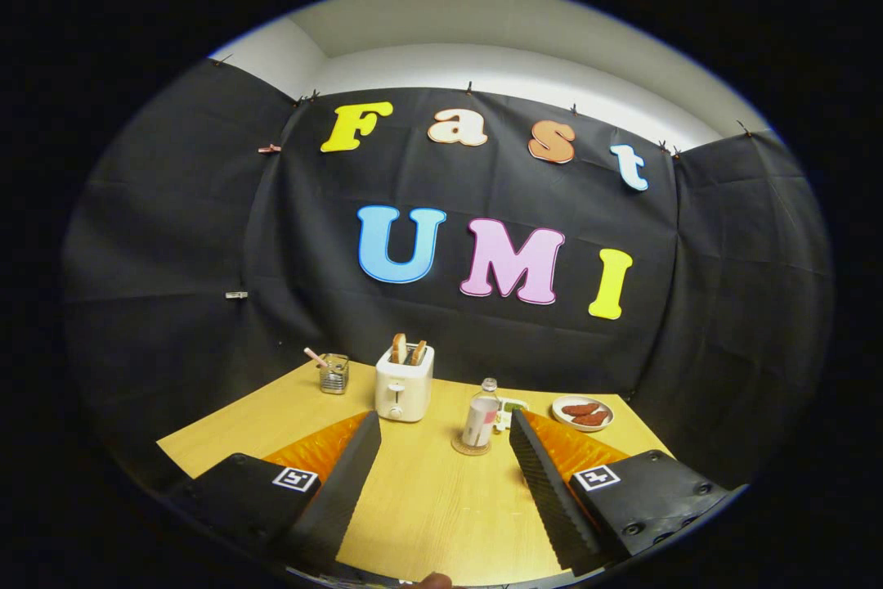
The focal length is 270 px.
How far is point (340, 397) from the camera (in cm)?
65.8
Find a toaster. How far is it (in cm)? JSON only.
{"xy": [404, 384], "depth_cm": 57.1}
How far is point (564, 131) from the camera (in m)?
0.865
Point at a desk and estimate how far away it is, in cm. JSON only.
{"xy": [428, 499], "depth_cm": 34.1}
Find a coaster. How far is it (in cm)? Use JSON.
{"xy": [470, 450], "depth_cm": 50.1}
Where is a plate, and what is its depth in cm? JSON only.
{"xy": [584, 412], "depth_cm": 67.8}
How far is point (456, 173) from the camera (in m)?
0.899
